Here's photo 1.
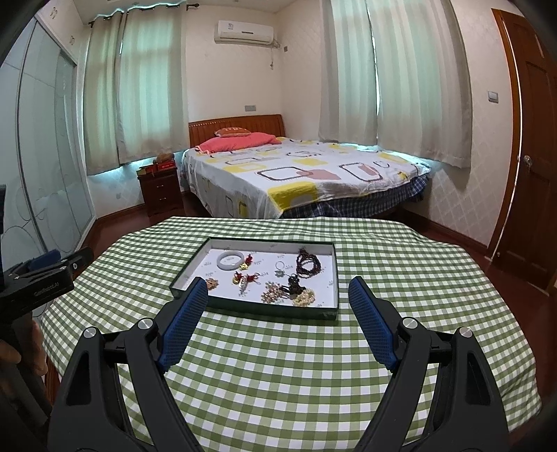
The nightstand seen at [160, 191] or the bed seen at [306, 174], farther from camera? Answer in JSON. {"answer": "nightstand"}
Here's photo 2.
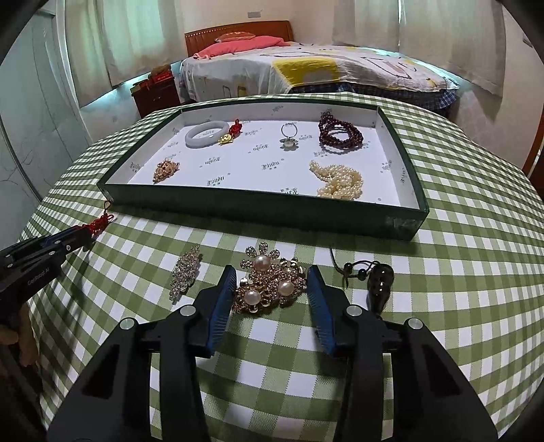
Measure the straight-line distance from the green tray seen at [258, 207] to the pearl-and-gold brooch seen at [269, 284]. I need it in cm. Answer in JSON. {"answer_cm": 5.7}
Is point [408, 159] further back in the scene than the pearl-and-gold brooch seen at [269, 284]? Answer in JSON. {"answer": true}
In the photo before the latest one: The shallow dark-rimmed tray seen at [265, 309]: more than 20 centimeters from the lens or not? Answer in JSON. {"answer": true}
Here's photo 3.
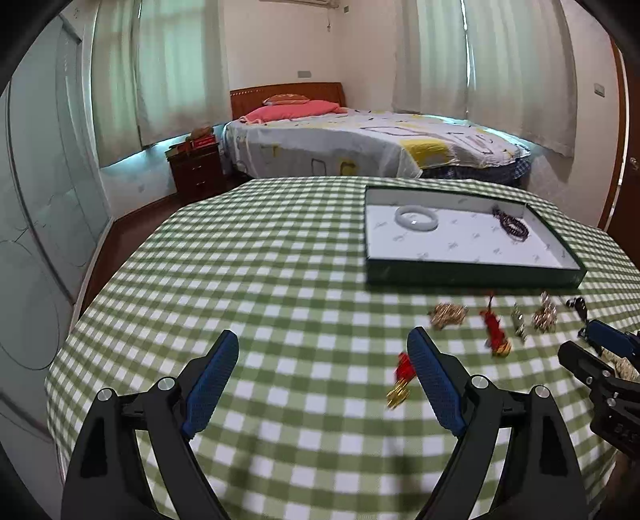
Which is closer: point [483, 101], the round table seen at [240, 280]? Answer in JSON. {"answer": "round table seen at [240, 280]"}
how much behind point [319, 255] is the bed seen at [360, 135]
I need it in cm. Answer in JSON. {"answer_cm": 38.2}
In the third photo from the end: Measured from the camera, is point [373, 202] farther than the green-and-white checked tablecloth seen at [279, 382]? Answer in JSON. {"answer": true}
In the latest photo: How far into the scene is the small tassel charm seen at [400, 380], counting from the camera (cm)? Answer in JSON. {"answer_cm": 16.5}
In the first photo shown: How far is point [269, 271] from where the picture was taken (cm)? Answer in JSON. {"answer_cm": 47.9}
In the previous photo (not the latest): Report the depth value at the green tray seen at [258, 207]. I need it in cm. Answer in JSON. {"answer_cm": 14.9}
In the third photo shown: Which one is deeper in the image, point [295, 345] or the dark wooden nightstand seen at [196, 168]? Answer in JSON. {"answer": "dark wooden nightstand seen at [196, 168]"}
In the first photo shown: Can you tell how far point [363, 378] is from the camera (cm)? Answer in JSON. {"answer_cm": 23.3}
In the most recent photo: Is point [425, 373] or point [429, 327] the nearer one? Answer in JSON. {"answer": "point [425, 373]"}
